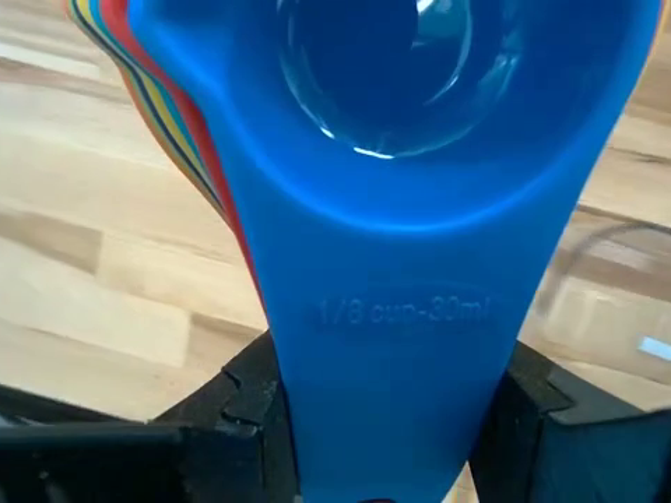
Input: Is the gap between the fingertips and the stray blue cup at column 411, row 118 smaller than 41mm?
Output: no
